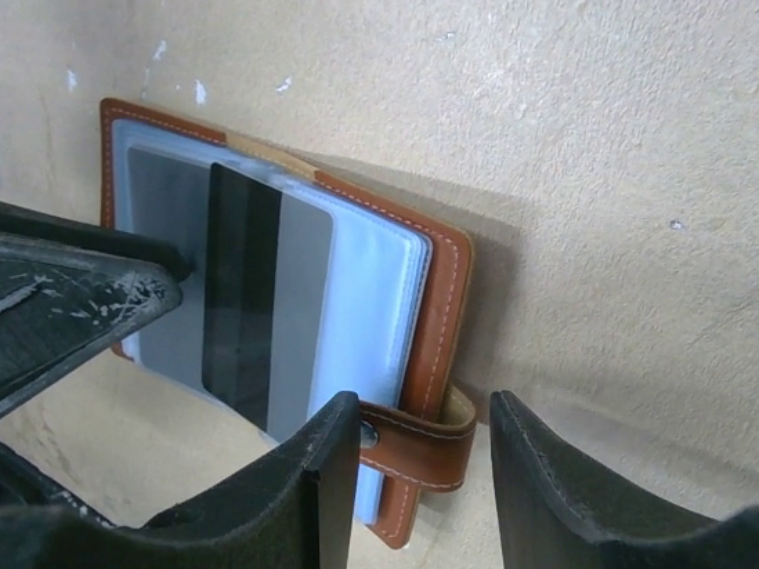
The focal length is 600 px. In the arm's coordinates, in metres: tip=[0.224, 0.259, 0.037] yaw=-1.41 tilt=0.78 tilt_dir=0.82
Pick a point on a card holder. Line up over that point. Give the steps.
Card holder: at (425, 428)
Going straight down, the gripper lands at: (452, 384)
Gap right in the image ≈ -0.003 m
Gap up in the image ≈ -0.011 m
Image right, in the arm's axes = (cos(yaw), sin(yaw)) = (cos(-1.41), sin(-1.41)) = (0.160, -0.987)
Image up, in the arm's axes = (-sin(yaw), cos(yaw)) = (0.987, 0.160)
Move = gap right * image right + gap up * image up = -0.003 * (0.160, -0.987) + (-0.011) * (0.987, 0.160) = (-0.011, 0.001) m
New position = tip + move = (0.224, 0.259) + (-0.011, 0.001) = (0.213, 0.260) m
Length of the move = sqrt((-0.011)^2 + 0.001^2) = 0.011 m
Lined up before the move (within 0.02 m)? 0.011 < 0.02, so yes
